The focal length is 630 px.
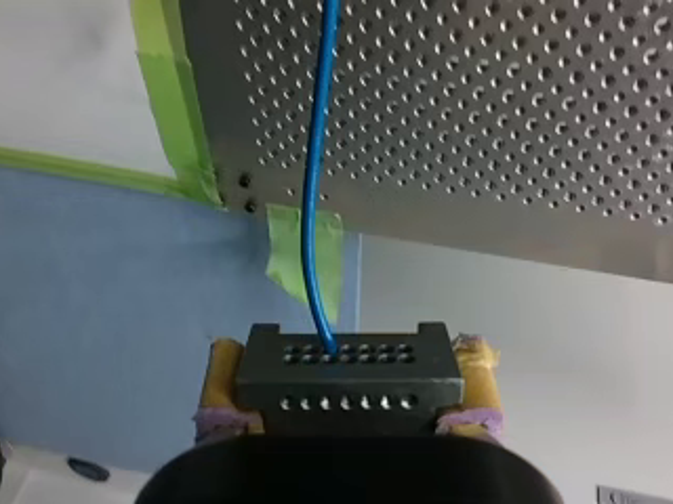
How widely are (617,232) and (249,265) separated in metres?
0.34

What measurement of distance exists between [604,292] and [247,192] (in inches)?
12.87

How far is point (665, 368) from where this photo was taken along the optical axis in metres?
0.60

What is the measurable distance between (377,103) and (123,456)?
677 mm

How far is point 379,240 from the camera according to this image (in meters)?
0.58

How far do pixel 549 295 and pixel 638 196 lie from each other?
13.7 cm

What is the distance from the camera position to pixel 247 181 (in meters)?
0.56

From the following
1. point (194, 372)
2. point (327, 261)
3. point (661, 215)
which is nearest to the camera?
point (661, 215)

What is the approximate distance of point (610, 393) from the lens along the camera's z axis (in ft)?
2.15

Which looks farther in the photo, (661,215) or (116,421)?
(116,421)

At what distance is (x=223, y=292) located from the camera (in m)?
0.68

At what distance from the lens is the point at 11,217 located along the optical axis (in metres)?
0.68

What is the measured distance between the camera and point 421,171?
1.641 feet

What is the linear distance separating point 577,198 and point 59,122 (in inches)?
17.27

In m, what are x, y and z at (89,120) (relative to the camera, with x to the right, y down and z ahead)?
(-0.211, -0.112, 0.549)

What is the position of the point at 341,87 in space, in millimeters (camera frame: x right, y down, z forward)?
(4, -120, 465)

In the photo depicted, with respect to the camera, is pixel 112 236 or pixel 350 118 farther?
pixel 112 236

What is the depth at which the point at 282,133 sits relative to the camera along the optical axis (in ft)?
1.67

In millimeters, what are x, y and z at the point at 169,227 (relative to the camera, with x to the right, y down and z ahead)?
(-166, -24, 633)

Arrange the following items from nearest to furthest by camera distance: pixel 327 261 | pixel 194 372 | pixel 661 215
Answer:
pixel 661 215 → pixel 327 261 → pixel 194 372

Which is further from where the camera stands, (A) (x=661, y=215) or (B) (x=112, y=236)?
(B) (x=112, y=236)

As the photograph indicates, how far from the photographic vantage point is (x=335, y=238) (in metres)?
0.57

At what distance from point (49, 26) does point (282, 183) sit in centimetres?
21.2
